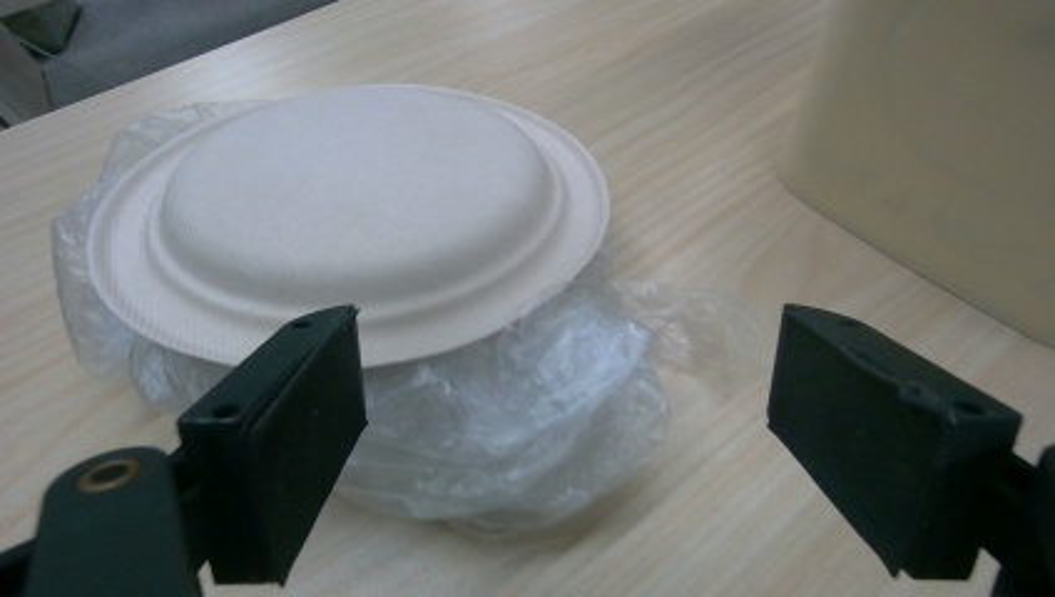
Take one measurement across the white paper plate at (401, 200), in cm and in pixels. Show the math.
True size ~ 16.9 cm
Edge pixels: (93, 226), (605, 226)
Apparent size = 605 - 93 = 512 px
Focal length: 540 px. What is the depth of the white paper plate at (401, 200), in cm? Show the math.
Distance = focal length * true size / apparent size = 540 * 16.9 / 512 = 17.8 cm
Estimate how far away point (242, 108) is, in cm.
23.3
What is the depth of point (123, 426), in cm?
19.5
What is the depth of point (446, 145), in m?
0.191
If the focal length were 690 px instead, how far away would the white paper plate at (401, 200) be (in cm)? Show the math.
Distance = focal length * true size / apparent size = 690 * 16.9 / 512 = 22.8 cm
